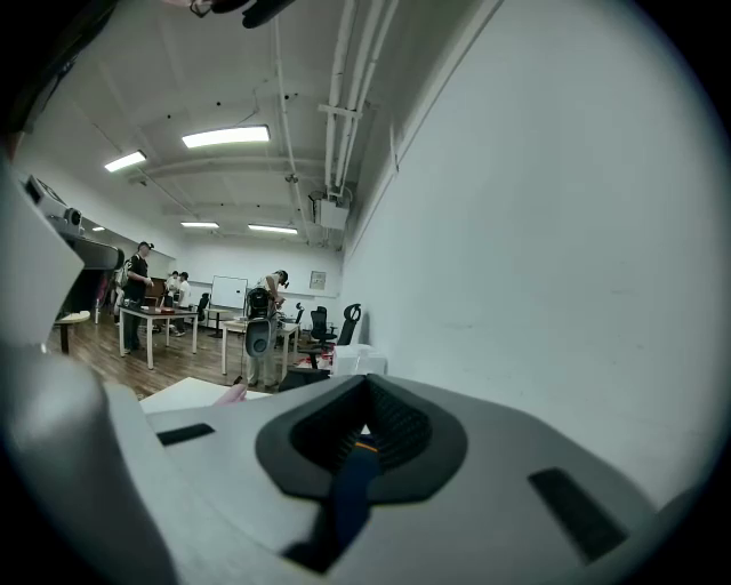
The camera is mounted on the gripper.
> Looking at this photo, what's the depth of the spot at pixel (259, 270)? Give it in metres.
Looks like 4.459 m.
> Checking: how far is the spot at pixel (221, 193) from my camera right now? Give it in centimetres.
Its depth is about 303.8 cm.
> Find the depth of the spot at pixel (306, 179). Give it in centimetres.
Maybe 274.6 cm.
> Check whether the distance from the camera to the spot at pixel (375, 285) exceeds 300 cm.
no
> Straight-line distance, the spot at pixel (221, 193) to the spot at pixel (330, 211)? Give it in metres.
~2.878 m
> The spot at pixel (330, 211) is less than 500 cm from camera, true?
yes
